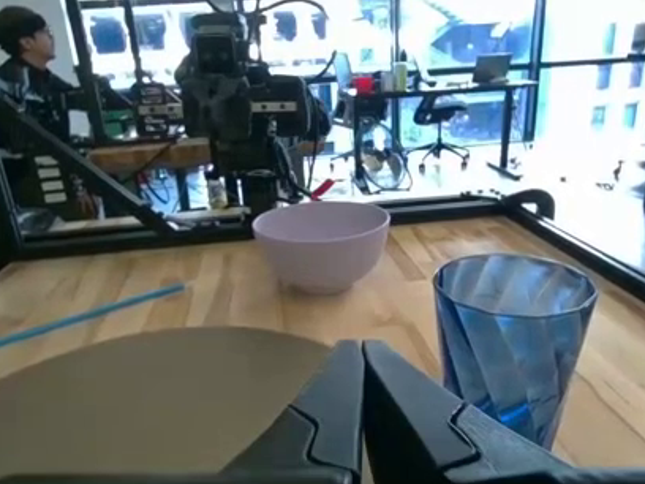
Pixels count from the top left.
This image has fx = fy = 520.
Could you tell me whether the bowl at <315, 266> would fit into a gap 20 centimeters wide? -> yes
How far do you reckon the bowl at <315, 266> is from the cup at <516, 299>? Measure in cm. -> 23.3 centimeters
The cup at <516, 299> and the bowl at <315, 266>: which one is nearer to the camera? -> the cup
